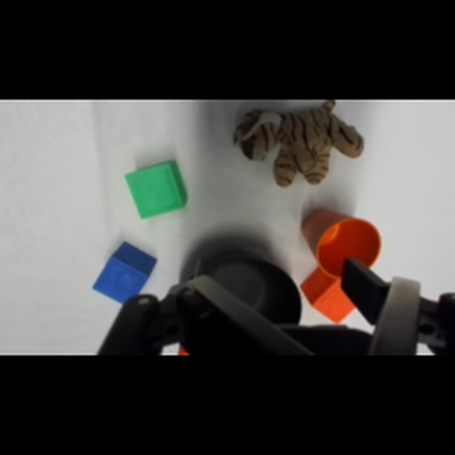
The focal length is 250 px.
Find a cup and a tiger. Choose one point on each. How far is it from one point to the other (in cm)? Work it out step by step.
Cup: pixel (334, 238), depth ≈ 37.2 cm
Tiger: pixel (307, 141), depth ≈ 27.2 cm
Offset in the image plane ≈ 13.3 cm
Depth offset = 37.2 - 27.2 = 10.0 cm
Total distance = sqrt(offset in the image plane^2 + depth offset^2) = sqrt(13.3^2 + 10.0^2) = 16.6 cm
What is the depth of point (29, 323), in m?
0.393
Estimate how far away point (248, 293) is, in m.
0.393
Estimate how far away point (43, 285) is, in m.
0.375
